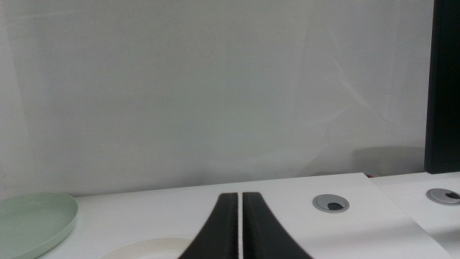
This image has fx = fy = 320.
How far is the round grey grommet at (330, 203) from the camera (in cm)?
52.1
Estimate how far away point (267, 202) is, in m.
0.546
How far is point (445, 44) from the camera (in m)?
0.393
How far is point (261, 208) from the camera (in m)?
0.101
